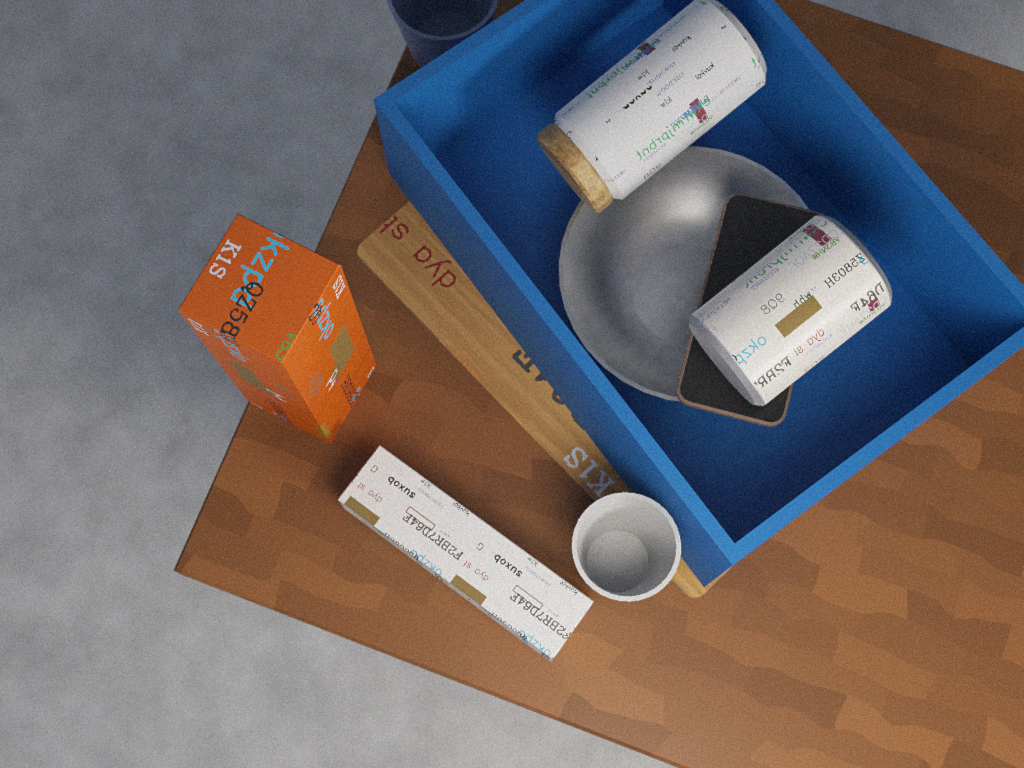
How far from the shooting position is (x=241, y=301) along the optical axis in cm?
75.0

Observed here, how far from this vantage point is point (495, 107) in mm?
993

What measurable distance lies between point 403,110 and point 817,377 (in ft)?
1.137

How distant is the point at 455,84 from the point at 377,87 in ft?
2.670

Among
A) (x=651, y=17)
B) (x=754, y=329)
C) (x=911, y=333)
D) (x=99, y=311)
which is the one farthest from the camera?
(x=99, y=311)

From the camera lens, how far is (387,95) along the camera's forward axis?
0.881 meters

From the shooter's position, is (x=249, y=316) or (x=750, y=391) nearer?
(x=249, y=316)

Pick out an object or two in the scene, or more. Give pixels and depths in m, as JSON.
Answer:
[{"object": "can", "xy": [791, 309], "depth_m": 0.816}, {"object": "box", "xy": [282, 327], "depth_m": 0.747}]

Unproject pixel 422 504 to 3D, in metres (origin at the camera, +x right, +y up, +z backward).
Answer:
(-0.060, -0.081, -0.893)

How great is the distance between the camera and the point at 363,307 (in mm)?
970

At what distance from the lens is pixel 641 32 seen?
1024 millimetres

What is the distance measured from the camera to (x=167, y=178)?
166.9cm

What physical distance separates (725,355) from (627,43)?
31.9 cm

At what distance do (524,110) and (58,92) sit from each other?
0.923 m

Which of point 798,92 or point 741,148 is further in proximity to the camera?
point 741,148

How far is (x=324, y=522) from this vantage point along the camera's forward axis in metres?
0.929

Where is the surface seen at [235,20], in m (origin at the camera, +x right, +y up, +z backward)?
(-0.358, 0.470, -1.726)

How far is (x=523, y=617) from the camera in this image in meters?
0.874
